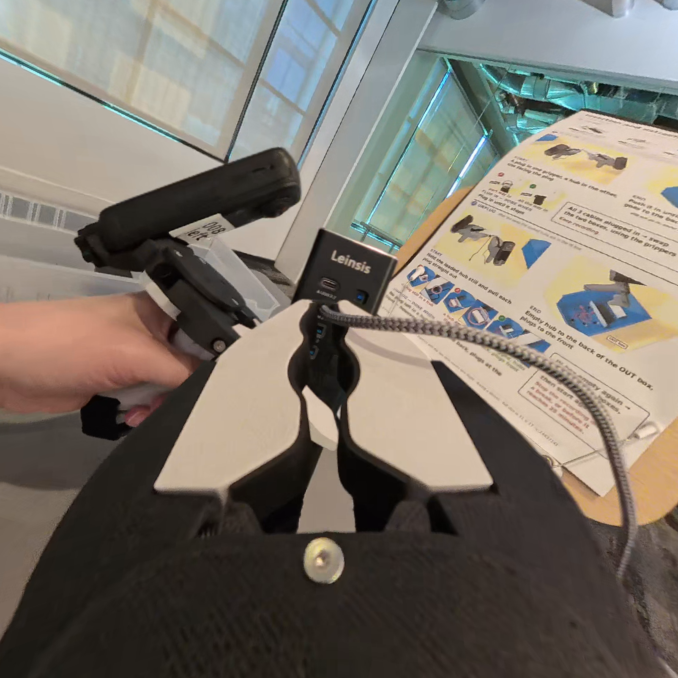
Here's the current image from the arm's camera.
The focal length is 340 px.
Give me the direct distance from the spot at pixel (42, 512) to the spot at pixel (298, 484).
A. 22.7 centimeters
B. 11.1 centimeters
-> A. 22.7 centimeters
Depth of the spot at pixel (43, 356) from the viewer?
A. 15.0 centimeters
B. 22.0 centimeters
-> A. 15.0 centimeters
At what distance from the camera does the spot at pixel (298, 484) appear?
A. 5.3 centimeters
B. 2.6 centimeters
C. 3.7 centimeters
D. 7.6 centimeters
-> D. 7.6 centimeters
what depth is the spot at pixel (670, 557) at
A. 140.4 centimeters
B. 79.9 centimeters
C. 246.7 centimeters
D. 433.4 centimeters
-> C. 246.7 centimeters
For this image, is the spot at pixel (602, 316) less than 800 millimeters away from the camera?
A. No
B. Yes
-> B. Yes
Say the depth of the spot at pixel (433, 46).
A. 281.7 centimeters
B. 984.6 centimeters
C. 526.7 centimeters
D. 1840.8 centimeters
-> A. 281.7 centimeters
